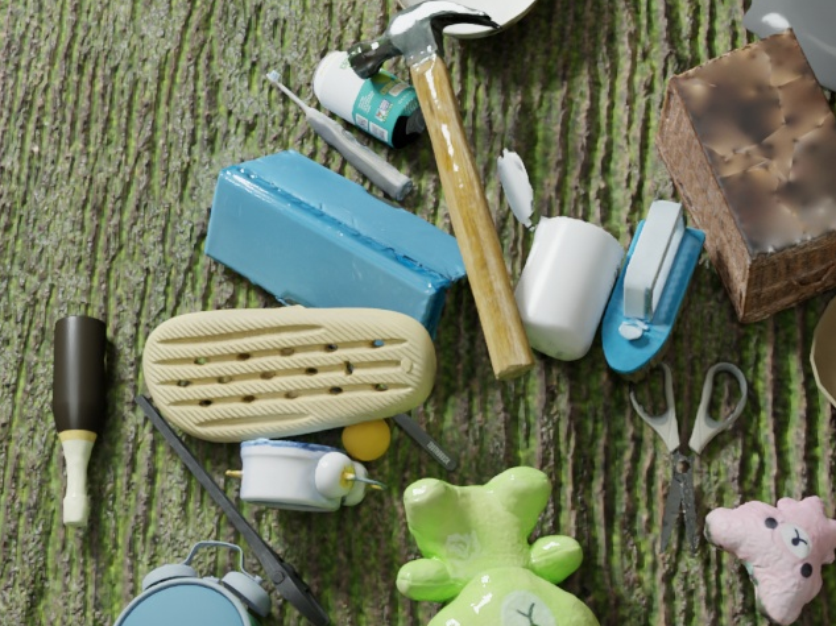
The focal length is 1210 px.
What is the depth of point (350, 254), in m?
1.013
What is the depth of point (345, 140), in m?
1.091
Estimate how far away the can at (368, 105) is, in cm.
108.4
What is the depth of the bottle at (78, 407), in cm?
105.5
